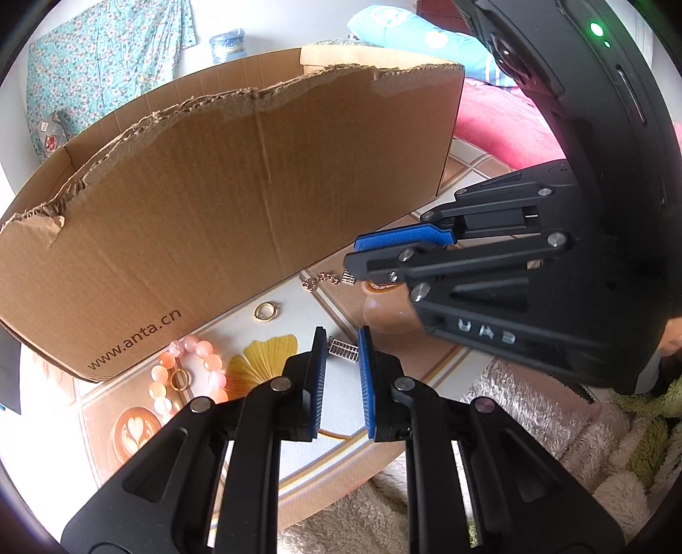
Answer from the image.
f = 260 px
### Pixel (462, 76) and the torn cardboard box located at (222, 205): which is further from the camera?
Pixel (462, 76) is farther.

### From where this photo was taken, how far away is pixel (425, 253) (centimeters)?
Somewhere near 10 centimeters.

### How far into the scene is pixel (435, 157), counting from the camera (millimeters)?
161 millimeters from the camera.

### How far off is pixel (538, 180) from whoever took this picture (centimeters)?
It's about 9 centimeters away.

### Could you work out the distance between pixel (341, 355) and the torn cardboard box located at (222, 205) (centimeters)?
Just about 9 centimeters.

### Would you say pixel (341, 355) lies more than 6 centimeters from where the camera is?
yes

